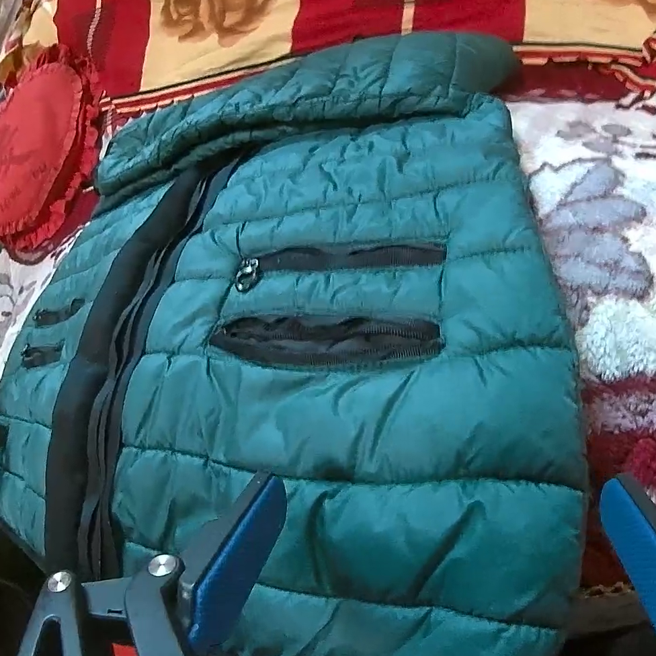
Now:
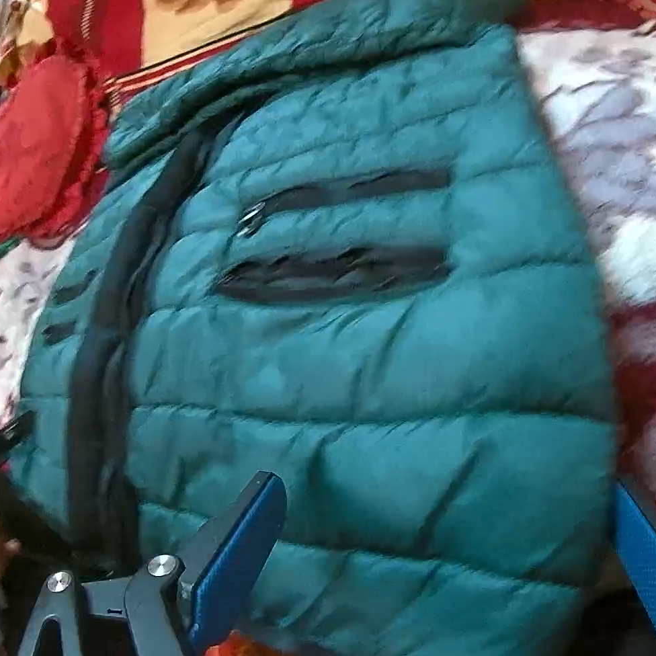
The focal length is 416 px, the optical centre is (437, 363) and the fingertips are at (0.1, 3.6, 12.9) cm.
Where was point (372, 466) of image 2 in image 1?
[369, 522]
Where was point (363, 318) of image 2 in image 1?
[362, 386]
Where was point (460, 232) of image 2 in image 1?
[453, 310]
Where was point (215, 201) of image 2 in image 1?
[212, 249]
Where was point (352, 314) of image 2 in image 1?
[351, 382]
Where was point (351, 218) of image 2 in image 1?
[349, 286]
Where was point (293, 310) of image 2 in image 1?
[292, 372]
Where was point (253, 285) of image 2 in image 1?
[250, 342]
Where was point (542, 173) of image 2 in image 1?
[530, 259]
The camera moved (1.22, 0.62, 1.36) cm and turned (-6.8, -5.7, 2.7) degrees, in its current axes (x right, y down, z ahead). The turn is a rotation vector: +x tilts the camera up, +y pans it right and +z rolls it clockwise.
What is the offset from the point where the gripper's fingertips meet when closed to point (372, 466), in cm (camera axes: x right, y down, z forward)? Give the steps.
Same point in image 1: (369, 522)
Lens distortion: small
Without the rotation = (369, 522) rotated by (6.8, 5.7, -2.7) degrees = (419, 468)
Parallax in x = 419 - 372 = 47 px
Pixels from centre = 419 - 437 = -18 px
Depth = (focal length * move right - pixels from centre * move ahead) / parallax = (416 * 1.22 - (-18) * 1.36) / 47 = (507.52 - (-24.48)) / 47 = 532 / 47 = 11.3 cm
Right of the camera = (x - centre x) * depth / focal length = (372 - 437) * 11.3 / 416 = -1.8 cm
Down from the camera = (y - centre y) * depth / focal length = (466 - 363) * 11.3 / 416 = 2.8 cm
From the fingertips = (right, down, depth) - fingertips = (-1.8, 2.8, 11.3) - (0.1, 3.6, 12.9) = (-1.9, -0.8, -1.6) cm
If I closed now, would that point be between the fingertips? maybe
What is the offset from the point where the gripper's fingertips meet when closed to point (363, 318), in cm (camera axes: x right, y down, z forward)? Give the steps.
Same point in image 1: (362, 386)
Lens distortion: small
Without the rotation = (362, 386) rotated by (6.8, 5.7, -2.7) degrees = (404, 339)
Parallax in x = 404 - 363 = 41 px
Pixels from centre = 404 - 437 = -33 px
Depth = (focal length * move right - pixels from centre * move ahead) / parallax = (416 * 1.22 - (-33) * 1.36) / 41 = (507.52 - (-44.88)) / 41 = 552.4 / 41 = 13.5 cm
Right of the camera = (x - centre x) * depth / focal length = (363 - 437) * 13.5 / 416 = -2.4 cm
Down from the camera = (y - centre y) * depth / focal length = (318 - 363) * 13.5 / 416 = -1.5 cm
From the fingertips = (right, down, depth) - fingertips = (-2.4, -1.5, 13.5) - (0.1, 3.6, 12.9) = (-2.5, -5.1, 0.6) cm
If I closed now, would that point be between the fingertips? no
